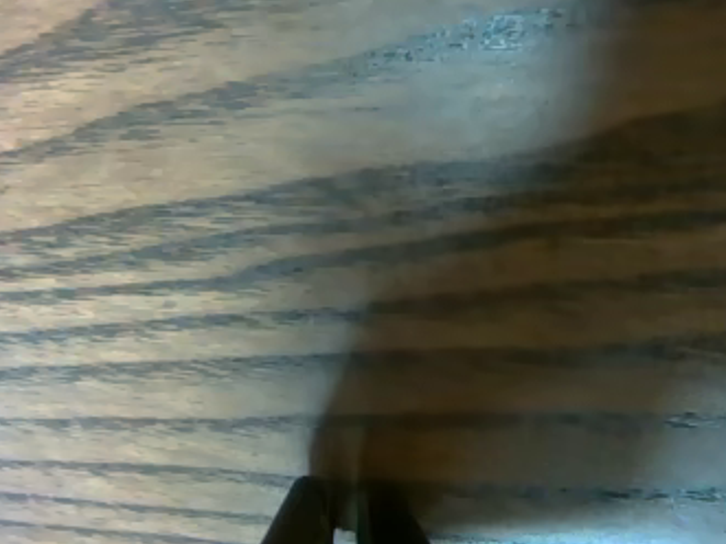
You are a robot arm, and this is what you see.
the surface at 97,42 depth ... 81 mm
the surface at 650,97 depth value ... 64 mm
the surface at 358,44 depth from viewpoint ... 71 mm
the surface at 538,505 distance from lens ... 88 mm
the surface at 213,20 range from camera ... 75 mm
the surface at 330,176 depth estimate ... 78 mm
the surface at 604,170 camera range ... 68 mm
the surface at 538,505 distance from the surface at 650,97 ... 51 mm
